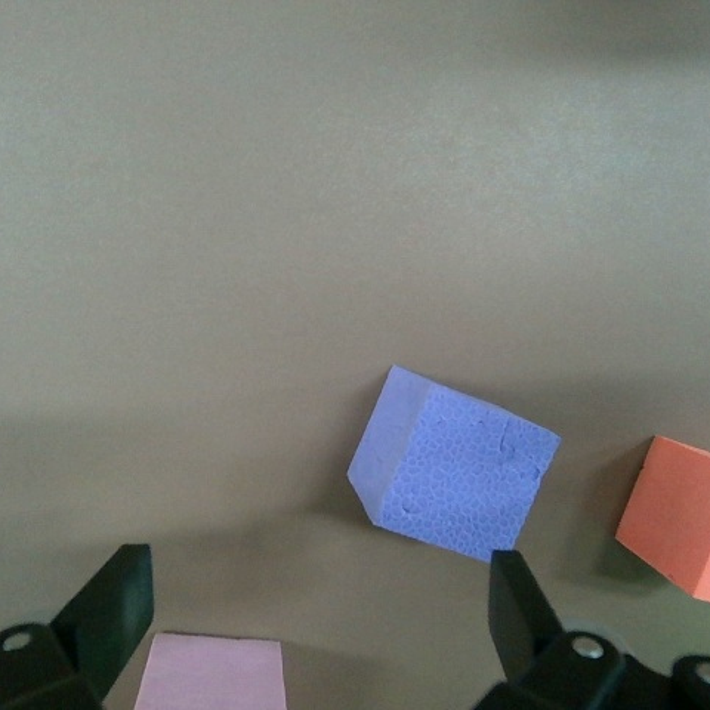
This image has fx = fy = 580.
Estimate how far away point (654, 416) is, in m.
0.304
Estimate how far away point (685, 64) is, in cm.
27.8
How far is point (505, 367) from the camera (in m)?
0.284
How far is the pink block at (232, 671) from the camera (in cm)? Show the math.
Actual size: about 6.2 cm
Edge pixels: (144, 671), (283, 671)
Size in pixels = 283 - 144 = 139 px
Distance from the camera = focal length * actual size / size in pixels = 580 * 6.2 / 139 = 25.9 cm
